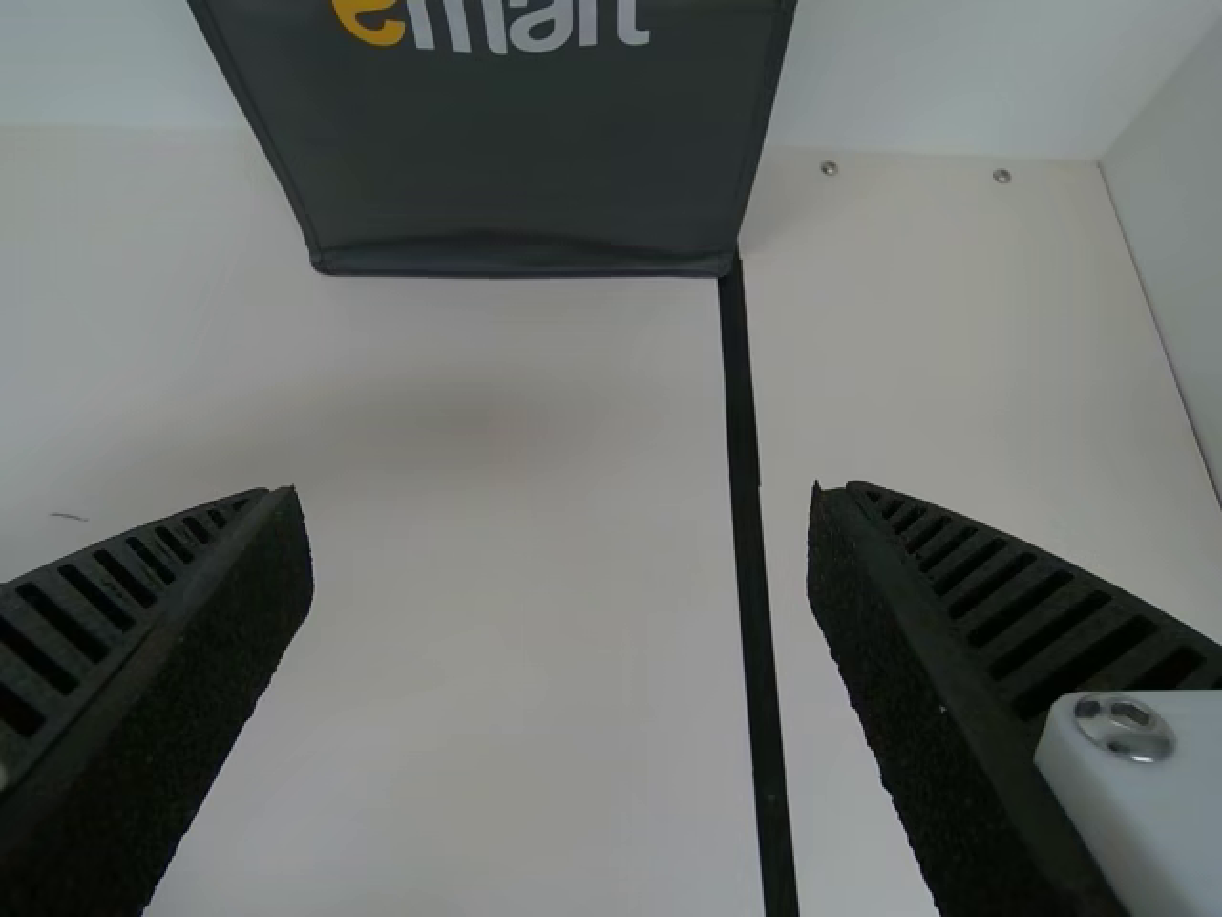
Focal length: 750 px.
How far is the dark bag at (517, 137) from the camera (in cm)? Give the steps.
True size ≈ 28.8 cm
Edges: (258, 137), (762, 137)
Size in the image = 762 − 258 = 504 px
Depth = focal length × true size / size in the image = 750 × 28.8 / 504 = 42.9 cm
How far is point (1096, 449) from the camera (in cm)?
49.3
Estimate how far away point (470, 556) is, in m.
0.44
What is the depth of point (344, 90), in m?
0.39
